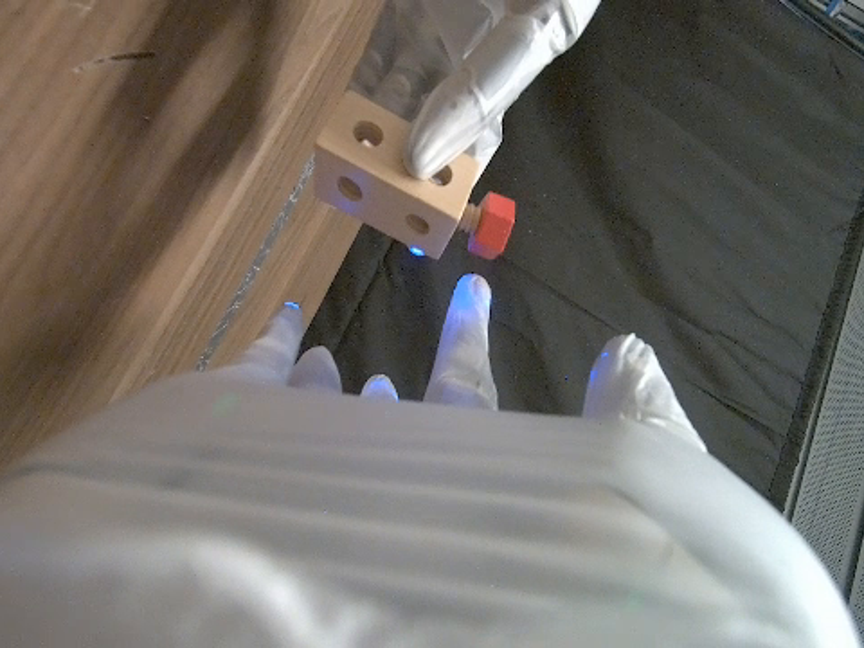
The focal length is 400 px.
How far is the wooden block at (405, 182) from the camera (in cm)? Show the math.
Real span ≈ 6.0 cm
Edges: (320, 137), (462, 212)
Apparent span = sqrt((462 - 320)^2 + (212 - 137)^2) = 161 px
Distance = focal length * real span / apparent span = 400 * 6.0 / 161 = 14.9 cm
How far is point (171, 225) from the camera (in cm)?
22.9
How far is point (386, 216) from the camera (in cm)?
16.7
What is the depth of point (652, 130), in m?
0.72
